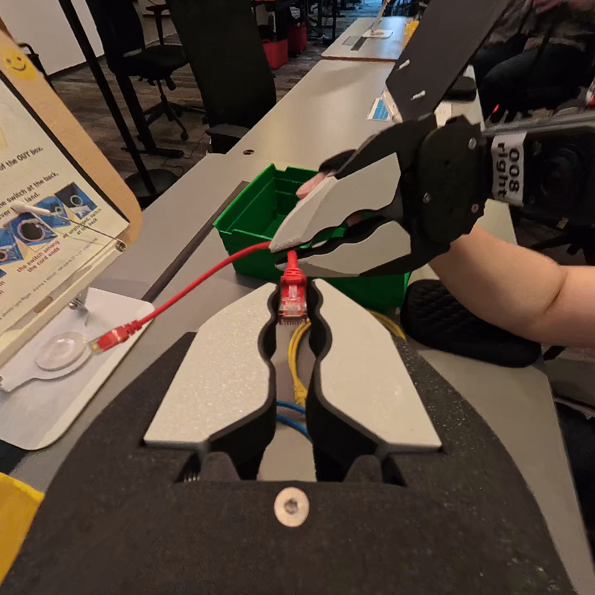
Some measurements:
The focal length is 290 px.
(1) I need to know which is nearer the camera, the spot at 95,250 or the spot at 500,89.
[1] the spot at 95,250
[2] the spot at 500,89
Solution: [1]
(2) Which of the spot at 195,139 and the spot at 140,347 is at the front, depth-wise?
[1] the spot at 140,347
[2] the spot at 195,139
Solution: [1]
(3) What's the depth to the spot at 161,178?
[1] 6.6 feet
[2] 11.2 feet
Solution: [1]
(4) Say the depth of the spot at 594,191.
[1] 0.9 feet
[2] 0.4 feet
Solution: [2]
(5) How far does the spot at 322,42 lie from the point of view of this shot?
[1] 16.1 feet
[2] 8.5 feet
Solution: [1]
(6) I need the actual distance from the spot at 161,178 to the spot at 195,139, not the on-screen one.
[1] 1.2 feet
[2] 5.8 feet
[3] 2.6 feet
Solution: [3]
